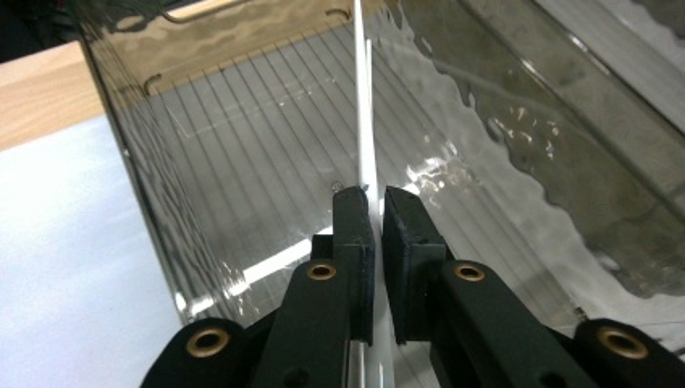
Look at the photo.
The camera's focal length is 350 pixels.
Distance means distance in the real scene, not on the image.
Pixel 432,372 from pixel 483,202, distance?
9.3 centimetres

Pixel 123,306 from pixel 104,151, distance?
9.3 centimetres

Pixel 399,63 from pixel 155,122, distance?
15.6 centimetres

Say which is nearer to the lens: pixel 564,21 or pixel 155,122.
Pixel 155,122

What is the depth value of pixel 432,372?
16.2 centimetres

